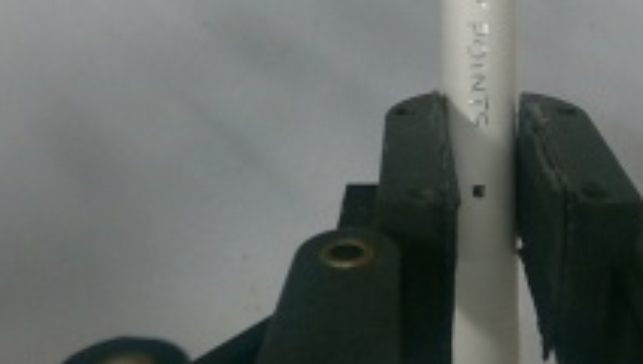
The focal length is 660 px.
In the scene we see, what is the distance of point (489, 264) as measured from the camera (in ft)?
0.31

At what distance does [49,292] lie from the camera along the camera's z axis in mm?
218

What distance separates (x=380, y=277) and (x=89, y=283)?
165mm

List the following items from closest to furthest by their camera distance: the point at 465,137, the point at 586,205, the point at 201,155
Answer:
the point at 586,205 → the point at 465,137 → the point at 201,155

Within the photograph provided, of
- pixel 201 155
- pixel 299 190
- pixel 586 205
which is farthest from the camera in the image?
pixel 201 155

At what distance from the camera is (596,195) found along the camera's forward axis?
7.4 cm

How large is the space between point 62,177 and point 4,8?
10.4 cm

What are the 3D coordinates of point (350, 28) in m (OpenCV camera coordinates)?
(0.009, -0.047, 0.201)

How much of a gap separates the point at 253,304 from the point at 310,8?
0.10 meters

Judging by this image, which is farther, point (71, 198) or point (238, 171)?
point (71, 198)

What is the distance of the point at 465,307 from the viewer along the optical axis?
94 mm

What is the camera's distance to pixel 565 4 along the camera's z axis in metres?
0.17

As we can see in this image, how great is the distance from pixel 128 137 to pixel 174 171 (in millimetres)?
26

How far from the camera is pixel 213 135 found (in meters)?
0.21

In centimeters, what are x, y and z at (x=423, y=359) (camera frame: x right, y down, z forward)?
(1.2, 2.0, 7.5)

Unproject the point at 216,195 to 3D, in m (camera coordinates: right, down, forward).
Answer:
(-0.030, 0.004, 0.202)

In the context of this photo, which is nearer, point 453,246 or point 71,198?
point 453,246

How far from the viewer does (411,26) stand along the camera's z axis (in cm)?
19.1

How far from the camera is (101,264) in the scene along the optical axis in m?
0.21

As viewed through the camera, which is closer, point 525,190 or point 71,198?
point 525,190

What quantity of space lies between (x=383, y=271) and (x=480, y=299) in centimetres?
3.2

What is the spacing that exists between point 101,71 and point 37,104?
0.094ft

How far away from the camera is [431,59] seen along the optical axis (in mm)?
183
